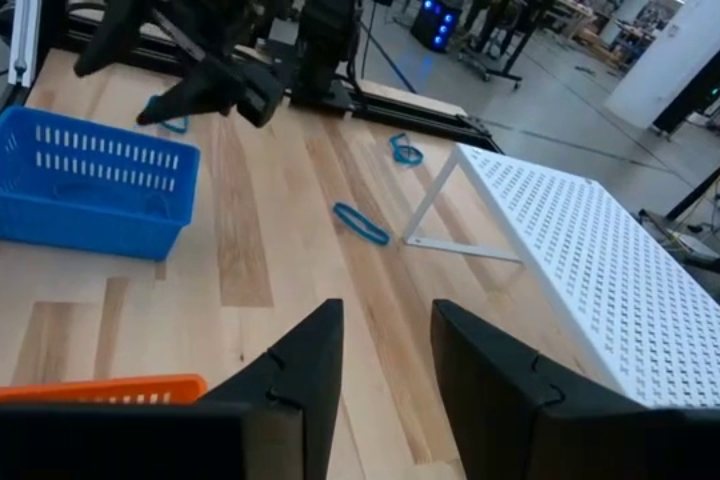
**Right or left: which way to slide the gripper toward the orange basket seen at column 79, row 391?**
Left

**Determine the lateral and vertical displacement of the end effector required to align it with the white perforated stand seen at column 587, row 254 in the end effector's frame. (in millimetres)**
Right: 197mm / down: 86mm

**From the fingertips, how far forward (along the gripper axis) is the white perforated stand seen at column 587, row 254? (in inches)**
10.0in

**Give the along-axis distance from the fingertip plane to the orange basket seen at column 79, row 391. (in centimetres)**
8.7cm

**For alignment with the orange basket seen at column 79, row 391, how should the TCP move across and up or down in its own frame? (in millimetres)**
Left: 151mm / down: 96mm

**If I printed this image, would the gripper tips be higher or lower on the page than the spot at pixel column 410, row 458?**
Higher

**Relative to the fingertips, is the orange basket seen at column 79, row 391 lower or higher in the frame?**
Lower

